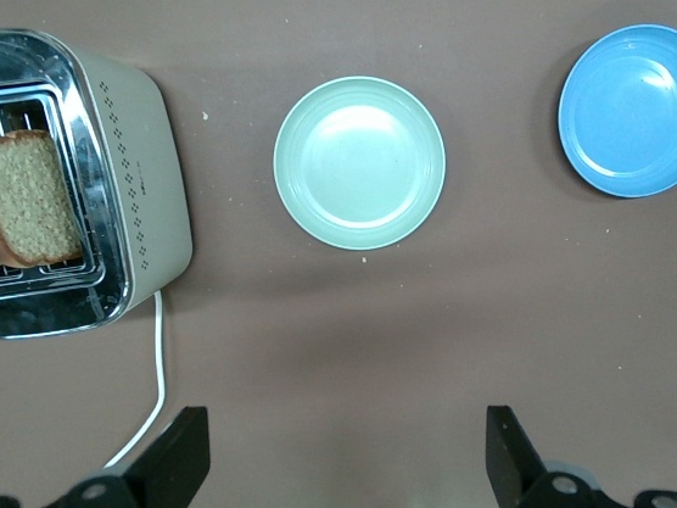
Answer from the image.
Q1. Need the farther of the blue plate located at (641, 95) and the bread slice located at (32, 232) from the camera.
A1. the blue plate

